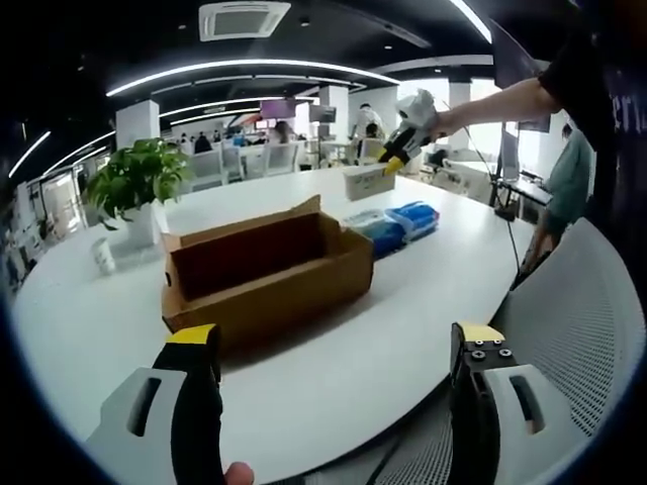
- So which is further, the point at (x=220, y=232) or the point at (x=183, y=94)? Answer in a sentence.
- Of the point at (x=220, y=232) and the point at (x=183, y=94), the more distant from the viewpoint is the point at (x=183, y=94).
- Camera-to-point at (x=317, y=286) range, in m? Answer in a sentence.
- Judging by eye, the point at (x=317, y=286) is 0.26 metres from the camera.
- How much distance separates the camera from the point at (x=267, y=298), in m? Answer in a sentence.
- The distance between the camera and the point at (x=267, y=298) comes out to 0.23 metres.
